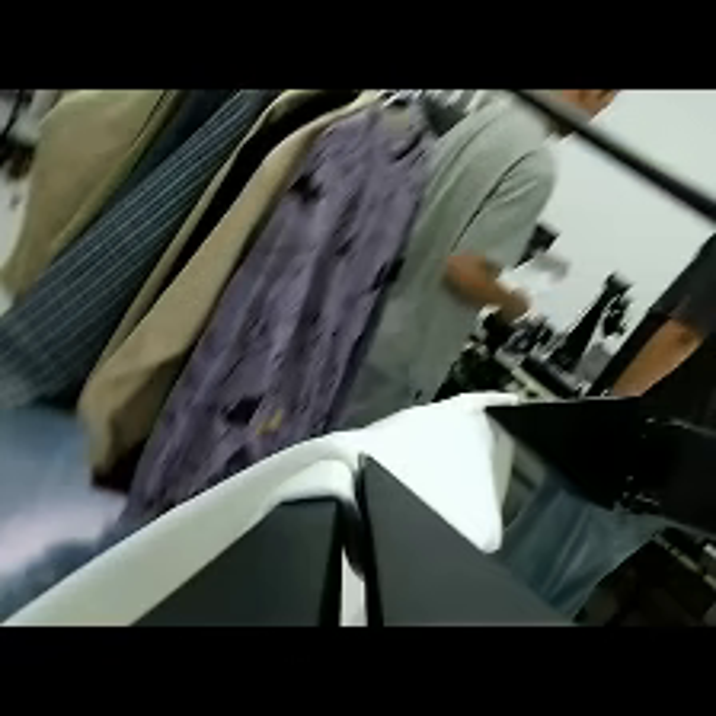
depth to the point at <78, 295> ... 1.023 m
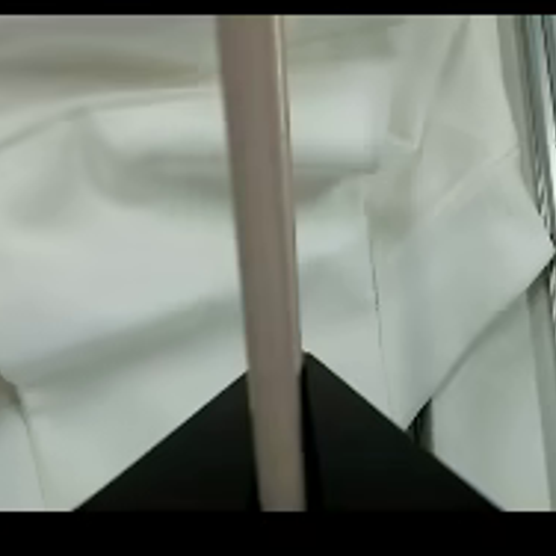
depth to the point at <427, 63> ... 0.392 m
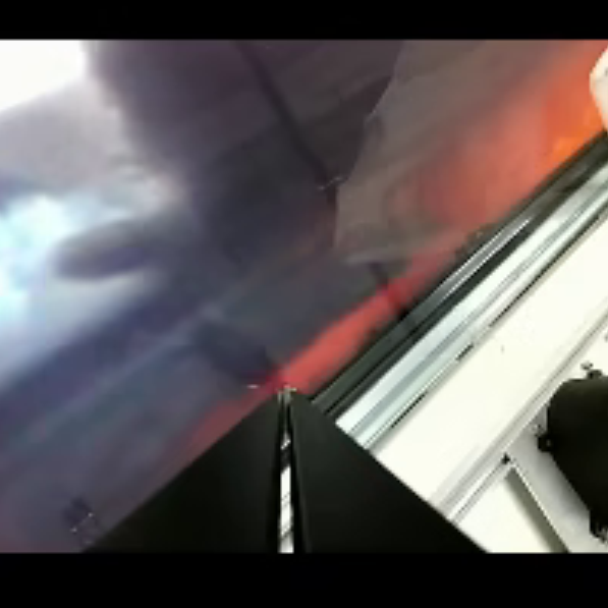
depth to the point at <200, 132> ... 0.496 m
